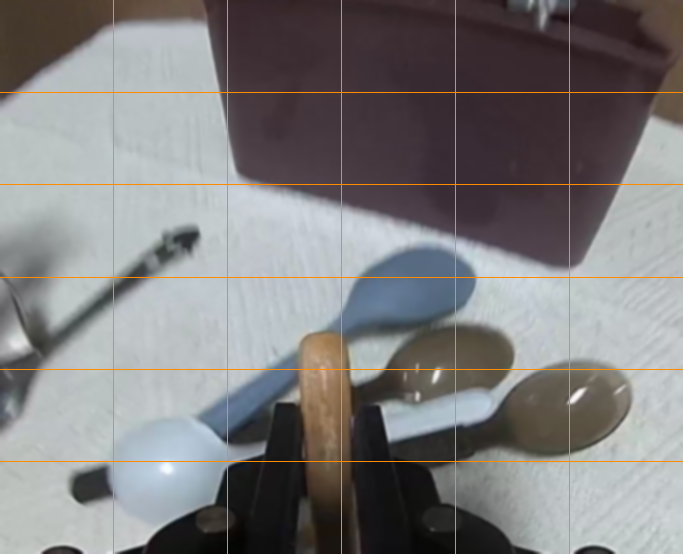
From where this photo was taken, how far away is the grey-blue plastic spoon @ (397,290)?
18.5 centimeters
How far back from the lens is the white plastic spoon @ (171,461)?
15.3 centimeters
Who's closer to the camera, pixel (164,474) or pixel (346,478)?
pixel (346,478)
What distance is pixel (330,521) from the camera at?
10.6 centimeters
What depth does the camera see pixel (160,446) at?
15.6 centimeters
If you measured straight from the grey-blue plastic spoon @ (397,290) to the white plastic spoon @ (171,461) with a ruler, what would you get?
9.8 centimeters
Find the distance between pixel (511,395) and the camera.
16.4 centimeters
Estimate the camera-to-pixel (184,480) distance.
14.9 centimeters
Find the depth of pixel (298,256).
21.8 centimeters
